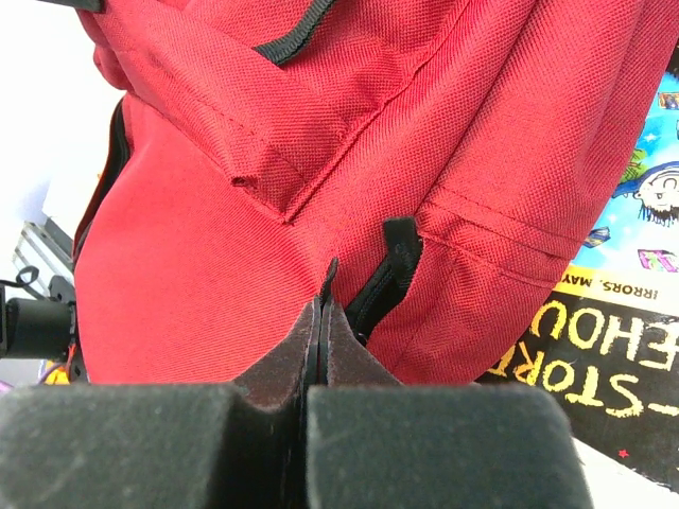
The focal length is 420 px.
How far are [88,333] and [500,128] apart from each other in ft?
0.826

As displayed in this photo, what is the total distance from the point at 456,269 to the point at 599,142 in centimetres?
6.7

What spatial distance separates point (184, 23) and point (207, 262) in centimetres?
10.4

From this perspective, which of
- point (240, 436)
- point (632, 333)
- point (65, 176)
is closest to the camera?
point (240, 436)

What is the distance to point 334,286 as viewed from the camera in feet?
0.500

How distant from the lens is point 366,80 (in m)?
0.158

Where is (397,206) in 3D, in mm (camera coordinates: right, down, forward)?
(19, -18, 147)

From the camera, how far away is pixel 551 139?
13.6 centimetres

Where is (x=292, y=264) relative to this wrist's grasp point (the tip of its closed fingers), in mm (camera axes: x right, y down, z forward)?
(-14, -16, 21)

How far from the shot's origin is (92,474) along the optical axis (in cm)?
3.0

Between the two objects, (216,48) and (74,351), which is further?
(74,351)

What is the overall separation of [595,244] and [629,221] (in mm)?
15

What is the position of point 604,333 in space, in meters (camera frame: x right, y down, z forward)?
(0.102, 0.030, 0.161)

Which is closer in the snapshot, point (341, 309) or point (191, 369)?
point (341, 309)

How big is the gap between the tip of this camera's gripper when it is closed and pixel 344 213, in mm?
37

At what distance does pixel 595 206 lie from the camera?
0.485 ft

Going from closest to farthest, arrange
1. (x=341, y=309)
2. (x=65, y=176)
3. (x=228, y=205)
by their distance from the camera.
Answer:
(x=341, y=309)
(x=228, y=205)
(x=65, y=176)

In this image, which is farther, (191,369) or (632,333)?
(191,369)

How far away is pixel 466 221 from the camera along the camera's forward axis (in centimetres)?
14.4

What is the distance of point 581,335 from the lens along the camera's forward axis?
16.5 cm

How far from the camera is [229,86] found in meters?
0.165

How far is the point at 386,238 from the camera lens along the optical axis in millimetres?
148

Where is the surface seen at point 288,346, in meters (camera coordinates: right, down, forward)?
(-0.013, 0.022, 0.101)

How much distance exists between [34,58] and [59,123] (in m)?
0.089

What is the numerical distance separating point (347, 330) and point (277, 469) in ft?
0.188

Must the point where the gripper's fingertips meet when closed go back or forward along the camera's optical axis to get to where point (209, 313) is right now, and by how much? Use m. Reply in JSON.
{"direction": "forward", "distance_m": 0.045}

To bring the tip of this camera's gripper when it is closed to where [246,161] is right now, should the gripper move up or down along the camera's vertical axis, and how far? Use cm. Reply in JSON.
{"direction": "up", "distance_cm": 5.7}
